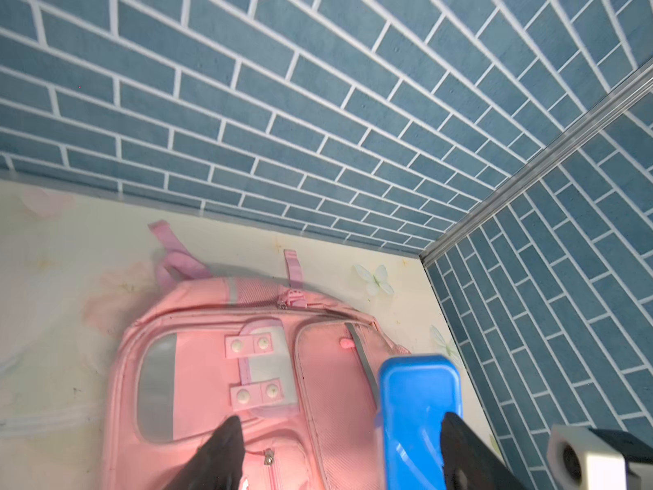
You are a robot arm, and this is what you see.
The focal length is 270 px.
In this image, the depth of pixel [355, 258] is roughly 669 mm.
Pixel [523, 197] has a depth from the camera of 644 mm.
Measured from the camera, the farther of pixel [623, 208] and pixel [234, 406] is pixel [623, 208].
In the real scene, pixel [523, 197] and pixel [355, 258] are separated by 432 mm, point to point.
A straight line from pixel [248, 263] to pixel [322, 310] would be 162 mm long.
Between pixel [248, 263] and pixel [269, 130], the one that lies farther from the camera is pixel [248, 263].
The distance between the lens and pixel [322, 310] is 449 mm.
